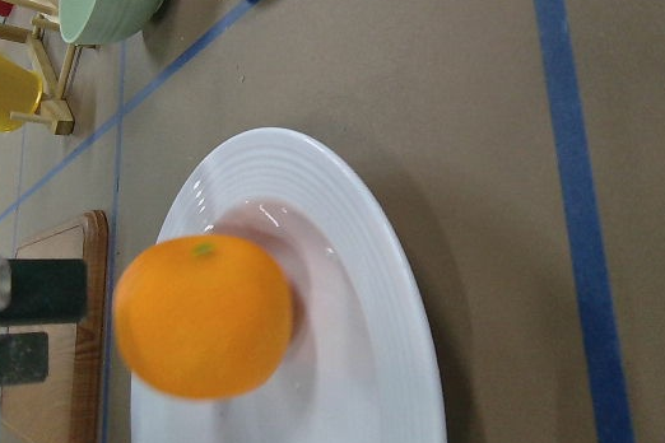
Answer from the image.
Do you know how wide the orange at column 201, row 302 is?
7.4 centimeters
